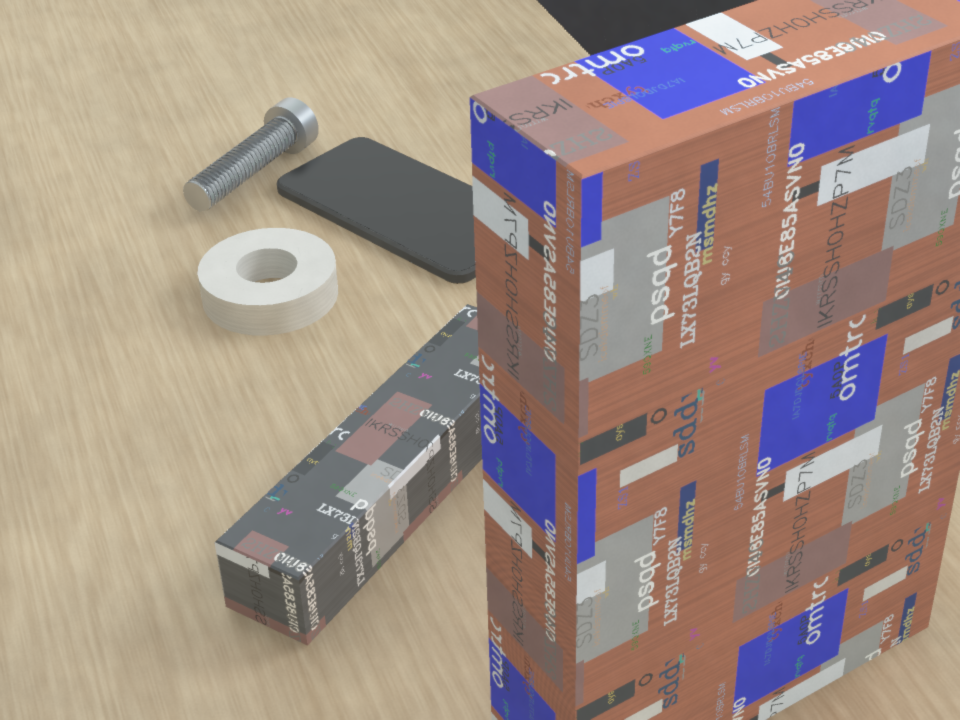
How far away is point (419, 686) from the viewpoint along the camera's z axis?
647 mm

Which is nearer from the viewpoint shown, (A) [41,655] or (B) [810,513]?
(B) [810,513]

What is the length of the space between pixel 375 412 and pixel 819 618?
0.218m

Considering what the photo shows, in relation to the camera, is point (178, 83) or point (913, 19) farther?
point (178, 83)

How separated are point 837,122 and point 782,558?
0.173 m

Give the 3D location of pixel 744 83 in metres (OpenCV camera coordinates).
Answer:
(0.075, -0.078, 0.462)

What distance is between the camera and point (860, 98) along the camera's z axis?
0.470m

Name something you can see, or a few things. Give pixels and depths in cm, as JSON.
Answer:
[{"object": "phone", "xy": [391, 204], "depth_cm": 91.6}]

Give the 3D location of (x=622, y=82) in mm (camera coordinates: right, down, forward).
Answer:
(40, -79, 464)

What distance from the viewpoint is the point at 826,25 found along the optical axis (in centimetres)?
48.9

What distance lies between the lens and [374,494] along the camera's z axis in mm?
679

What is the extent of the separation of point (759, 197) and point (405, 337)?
0.383 metres

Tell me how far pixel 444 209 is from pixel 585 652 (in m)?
0.418

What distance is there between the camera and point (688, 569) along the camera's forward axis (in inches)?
21.47

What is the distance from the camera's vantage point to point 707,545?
0.544 metres

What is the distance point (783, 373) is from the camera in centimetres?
51.8

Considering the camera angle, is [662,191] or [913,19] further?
[913,19]

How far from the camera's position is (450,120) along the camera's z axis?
39.63 inches
